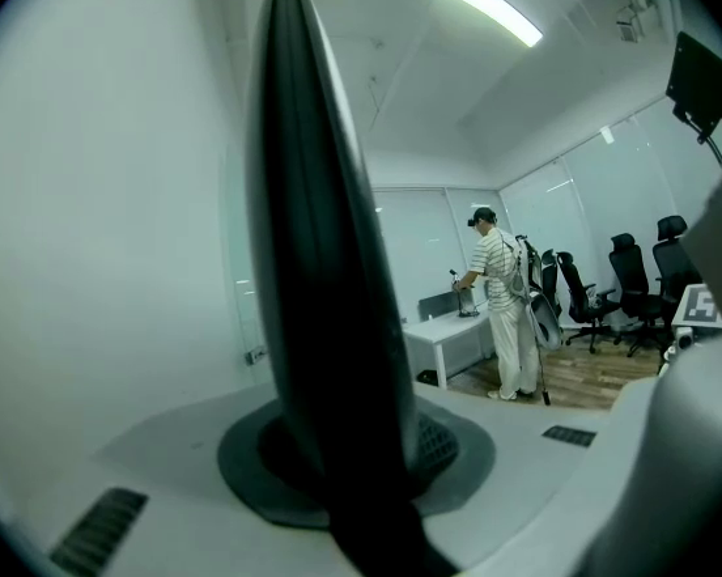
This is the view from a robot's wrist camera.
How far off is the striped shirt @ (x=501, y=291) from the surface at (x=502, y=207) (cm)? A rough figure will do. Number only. 210
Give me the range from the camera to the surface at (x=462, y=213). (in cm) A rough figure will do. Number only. 239
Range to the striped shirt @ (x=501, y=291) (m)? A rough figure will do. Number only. 1.45
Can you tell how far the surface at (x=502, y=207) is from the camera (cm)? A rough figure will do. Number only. 264
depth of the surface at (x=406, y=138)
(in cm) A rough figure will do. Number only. 224
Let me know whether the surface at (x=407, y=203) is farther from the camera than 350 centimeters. no
